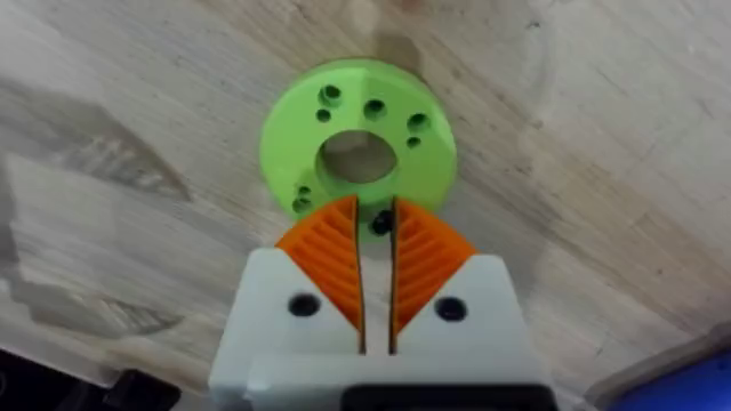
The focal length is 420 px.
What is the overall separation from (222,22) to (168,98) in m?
0.046

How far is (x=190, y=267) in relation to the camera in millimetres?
254

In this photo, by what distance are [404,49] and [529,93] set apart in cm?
5.9

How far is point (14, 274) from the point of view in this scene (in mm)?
263

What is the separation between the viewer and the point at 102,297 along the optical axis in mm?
273

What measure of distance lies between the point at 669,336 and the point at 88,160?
36.1cm

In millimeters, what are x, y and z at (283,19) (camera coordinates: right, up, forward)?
(-36, 75, 174)

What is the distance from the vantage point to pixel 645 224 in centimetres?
22.3

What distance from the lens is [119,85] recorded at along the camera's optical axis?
19.1 cm

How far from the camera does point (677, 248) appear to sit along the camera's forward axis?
0.759 feet

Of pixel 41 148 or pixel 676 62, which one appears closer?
pixel 676 62

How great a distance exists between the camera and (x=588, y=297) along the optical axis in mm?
254

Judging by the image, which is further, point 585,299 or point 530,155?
point 585,299

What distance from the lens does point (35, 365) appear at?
0.322 m

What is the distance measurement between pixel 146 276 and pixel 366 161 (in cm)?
16.7

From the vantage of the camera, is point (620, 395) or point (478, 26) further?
point (620, 395)

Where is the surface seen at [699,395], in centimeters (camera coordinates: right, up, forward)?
(20.7, -12.3, 26.2)
